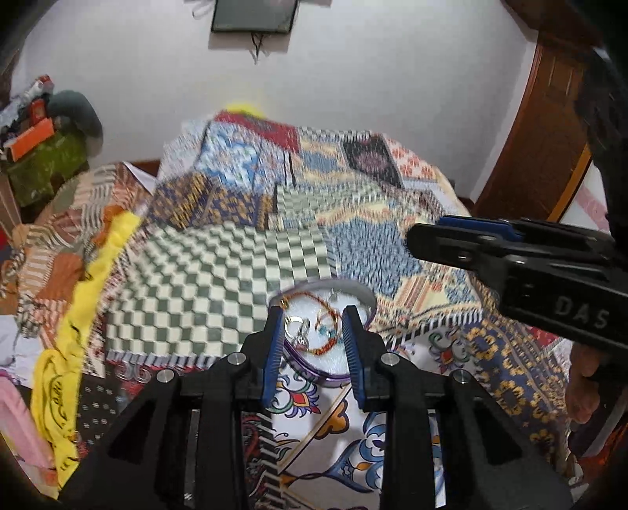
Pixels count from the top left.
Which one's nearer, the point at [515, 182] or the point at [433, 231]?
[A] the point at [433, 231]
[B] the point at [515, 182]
[A]
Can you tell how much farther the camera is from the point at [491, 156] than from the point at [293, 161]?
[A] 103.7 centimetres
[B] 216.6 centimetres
[A]
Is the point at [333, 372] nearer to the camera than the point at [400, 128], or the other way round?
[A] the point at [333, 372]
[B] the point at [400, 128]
[A]
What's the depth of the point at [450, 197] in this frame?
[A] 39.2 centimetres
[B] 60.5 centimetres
[B]
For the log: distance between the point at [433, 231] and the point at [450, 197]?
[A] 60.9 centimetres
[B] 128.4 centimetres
[A]
